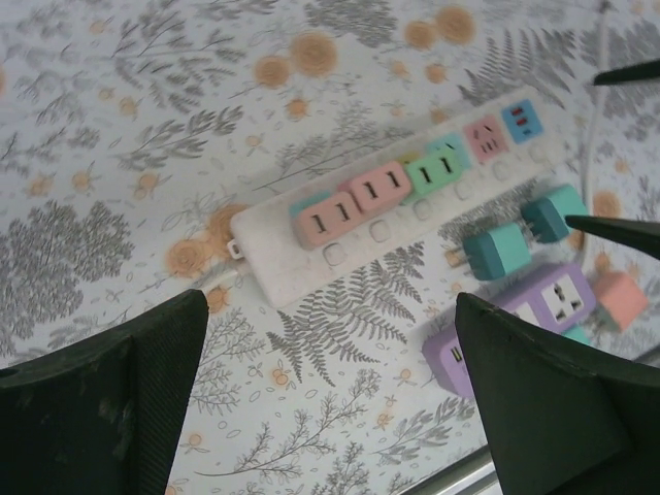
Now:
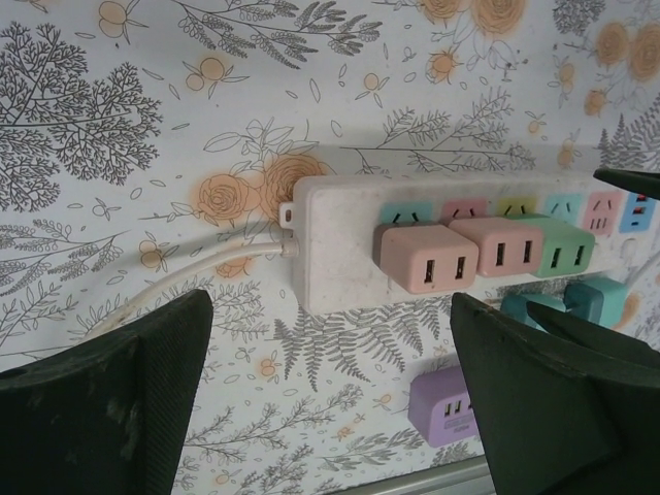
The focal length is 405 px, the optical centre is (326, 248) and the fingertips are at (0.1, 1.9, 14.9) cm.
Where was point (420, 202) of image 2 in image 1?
[317, 194]
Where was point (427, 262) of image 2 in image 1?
[314, 218]
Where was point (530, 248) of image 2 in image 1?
[394, 176]
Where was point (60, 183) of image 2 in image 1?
[81, 289]
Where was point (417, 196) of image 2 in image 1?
[311, 191]
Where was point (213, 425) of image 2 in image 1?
[258, 444]
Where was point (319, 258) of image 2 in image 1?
[260, 262]
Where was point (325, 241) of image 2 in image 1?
[259, 249]
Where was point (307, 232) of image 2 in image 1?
[243, 248]
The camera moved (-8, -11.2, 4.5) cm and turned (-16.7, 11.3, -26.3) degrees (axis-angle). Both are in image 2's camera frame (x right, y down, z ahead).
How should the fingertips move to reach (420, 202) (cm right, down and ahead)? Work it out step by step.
Same point in image 1: (317, 194)
Lens distortion: small
With the camera's turn undone = (317, 194) rotated by (16.7, -11.3, 26.3) degrees = (290, 50)
Parallax in y = 50 − 202 = -152 px
Pixels from centre = 50 − 248 = -198 px
Depth = (focal length × move down − pixels from centre × move ahead) / parallax = (405 × (-11.2) − (-198) × 4.5) / (-152) = (-4536 − (-891)) / (-152) = -3645 / (-152) = 24.0 cm
Right of the camera = (x − centre x) × depth / focal length = (420 − 326) × 24.0 / 405 = 5.6 cm
Down from the camera = (y − centre y) × depth / focal length = (202 − 248) × 24.0 / 405 = -2.7 cm
From the fingertips = (right, down, depth) − fingertips = (5.6, -2.7, 24.0) − (0.1, 1.9, 14.9) = (5.5, -4.6, 9.1) cm
Would closing now pinch that exact spot? no
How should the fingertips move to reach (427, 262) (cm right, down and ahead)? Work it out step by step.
Same point in image 1: (314, 218)
Lens distortion: small
With the camera's turn undone = (314, 218) rotated by (16.7, -11.3, 26.3) degrees = (276, 73)
Parallax in y = 73 − 262 = -189 px
Pixels from centre = 73 − 248 = -175 px
Depth = (focal length × move down − pixels from centre × move ahead) / parallax = (405 × (-11.2) − (-175) × 4.5) / (-189) = (-4536 − (-787.5)) / (-189) = -3748.5 / (-189) = 19.8 cm
Right of the camera = (x − centre x) × depth / focal length = (427 − 326) × 19.8 / 405 = 4.9 cm
Down from the camera = (y − centre y) × depth / focal length = (262 − 248) × 19.8 / 405 = 0.7 cm
From the fingertips = (right, down, depth) − fingertips = (4.9, 0.7, 19.8) − (0.1, 1.9, 14.9) = (4.8, -1.2, 4.9) cm
Would closing now pinch that exact spot? no
